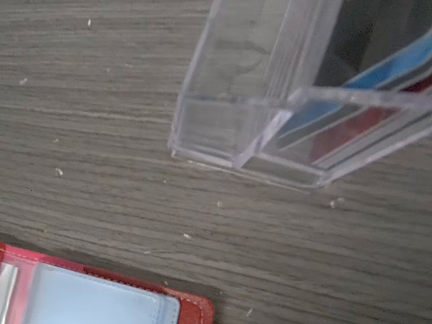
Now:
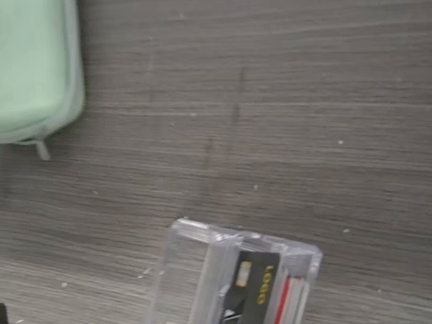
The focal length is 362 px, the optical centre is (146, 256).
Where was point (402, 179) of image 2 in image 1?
out of view
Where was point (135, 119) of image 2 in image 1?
out of view
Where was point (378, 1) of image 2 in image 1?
out of view
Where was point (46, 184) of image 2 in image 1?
out of view
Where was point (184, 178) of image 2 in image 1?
out of view
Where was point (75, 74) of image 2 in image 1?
out of view
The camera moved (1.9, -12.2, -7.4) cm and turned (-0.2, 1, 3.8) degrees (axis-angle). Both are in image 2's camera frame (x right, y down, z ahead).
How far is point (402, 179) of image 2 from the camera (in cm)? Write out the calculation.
In image 1: out of view, so can't triangulate
Depth by eye: about 18.8 cm
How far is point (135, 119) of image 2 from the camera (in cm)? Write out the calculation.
In image 1: out of view, so can't triangulate
Depth by eye: about 24.4 cm
